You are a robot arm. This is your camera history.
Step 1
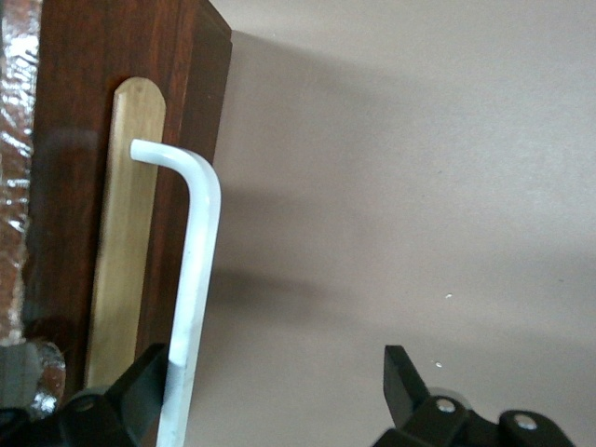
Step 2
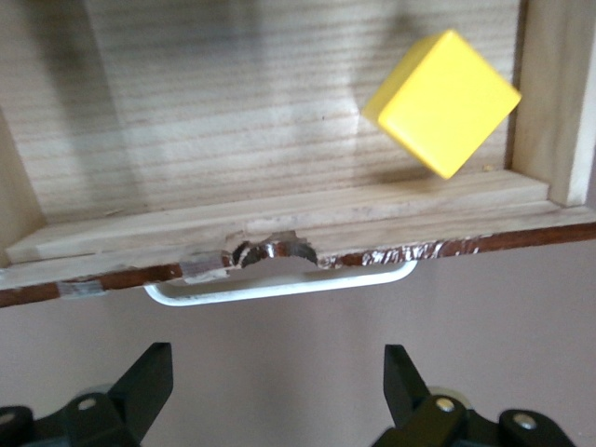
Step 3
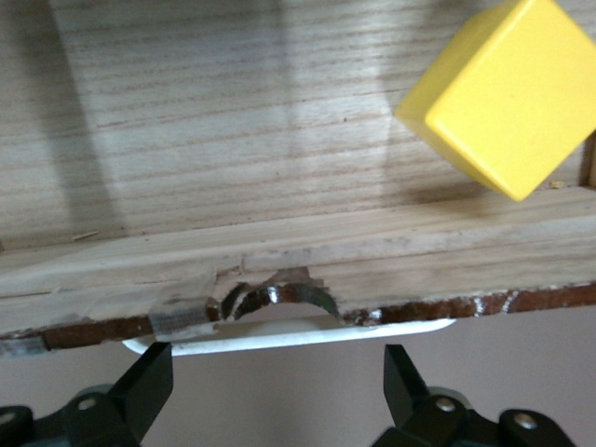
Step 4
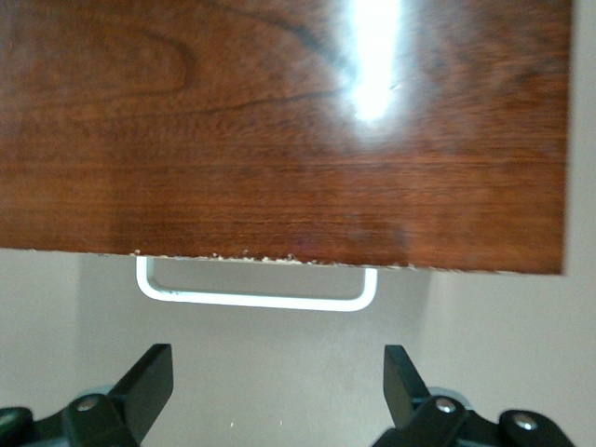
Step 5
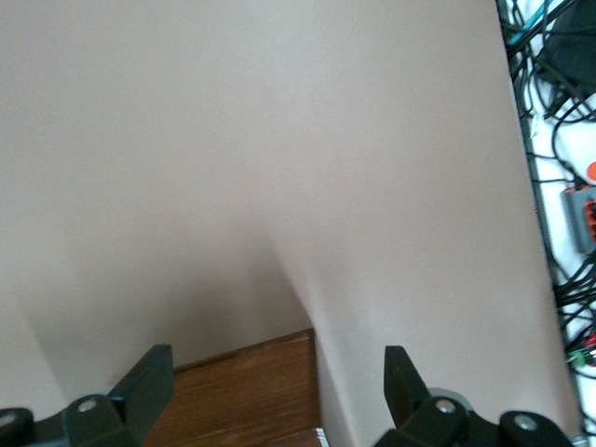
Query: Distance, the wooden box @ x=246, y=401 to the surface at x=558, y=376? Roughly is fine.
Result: 49 cm
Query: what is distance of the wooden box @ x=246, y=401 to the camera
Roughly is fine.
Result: 41 cm
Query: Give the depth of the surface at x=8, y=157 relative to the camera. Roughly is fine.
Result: 50 cm
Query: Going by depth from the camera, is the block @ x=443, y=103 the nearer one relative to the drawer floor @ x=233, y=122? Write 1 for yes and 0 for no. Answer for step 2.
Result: 1
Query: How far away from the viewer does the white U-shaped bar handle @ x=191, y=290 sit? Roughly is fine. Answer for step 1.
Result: 13 cm
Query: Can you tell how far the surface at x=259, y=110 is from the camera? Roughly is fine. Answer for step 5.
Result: 49 cm
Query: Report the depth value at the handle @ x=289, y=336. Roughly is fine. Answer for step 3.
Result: 17 cm
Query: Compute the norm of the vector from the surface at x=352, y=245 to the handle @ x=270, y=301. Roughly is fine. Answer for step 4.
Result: 23 cm
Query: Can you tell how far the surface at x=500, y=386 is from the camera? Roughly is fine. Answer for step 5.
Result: 56 cm
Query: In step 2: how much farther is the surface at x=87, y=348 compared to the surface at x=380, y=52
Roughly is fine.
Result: 19 cm
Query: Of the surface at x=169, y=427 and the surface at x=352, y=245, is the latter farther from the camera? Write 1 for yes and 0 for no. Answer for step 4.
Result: 0
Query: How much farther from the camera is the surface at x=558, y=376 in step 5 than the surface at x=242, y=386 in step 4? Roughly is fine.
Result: 15 cm
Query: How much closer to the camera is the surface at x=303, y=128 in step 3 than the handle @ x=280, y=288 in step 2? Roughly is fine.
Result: 5 cm
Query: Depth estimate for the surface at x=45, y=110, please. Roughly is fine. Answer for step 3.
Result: 17 cm
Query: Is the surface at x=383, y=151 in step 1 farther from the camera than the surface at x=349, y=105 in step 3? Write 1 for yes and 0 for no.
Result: 1
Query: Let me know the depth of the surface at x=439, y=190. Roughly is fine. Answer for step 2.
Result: 21 cm
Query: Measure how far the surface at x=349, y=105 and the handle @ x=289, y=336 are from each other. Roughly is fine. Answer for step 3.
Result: 11 cm
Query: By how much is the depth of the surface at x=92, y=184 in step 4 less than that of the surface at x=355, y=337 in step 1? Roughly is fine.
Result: 8 cm
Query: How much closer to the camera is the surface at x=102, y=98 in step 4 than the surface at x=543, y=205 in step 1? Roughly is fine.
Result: 5 cm
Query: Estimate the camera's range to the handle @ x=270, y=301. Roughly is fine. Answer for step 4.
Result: 40 cm
